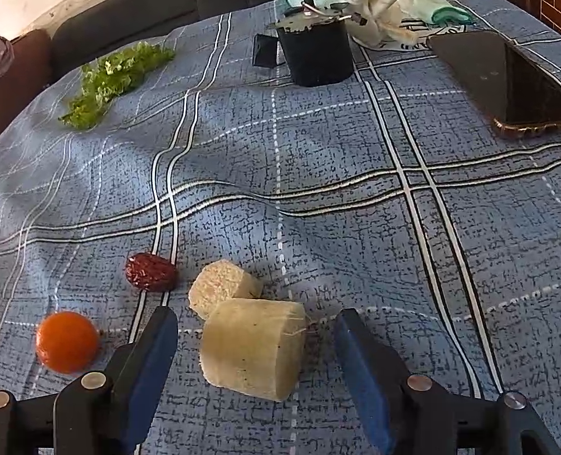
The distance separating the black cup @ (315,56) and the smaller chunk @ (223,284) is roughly 19.4 centimeters.
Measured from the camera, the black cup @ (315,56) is 24.4 centimeters away.
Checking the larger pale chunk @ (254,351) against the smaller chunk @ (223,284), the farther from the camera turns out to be the smaller chunk.
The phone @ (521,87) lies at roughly 17.8 centimeters from the camera.
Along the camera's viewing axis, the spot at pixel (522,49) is 21.8 centimeters out.
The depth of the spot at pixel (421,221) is 15.5 centimeters.
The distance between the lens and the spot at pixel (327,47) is 23.9 centimeters.
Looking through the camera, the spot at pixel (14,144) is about 41.8 centimeters away.
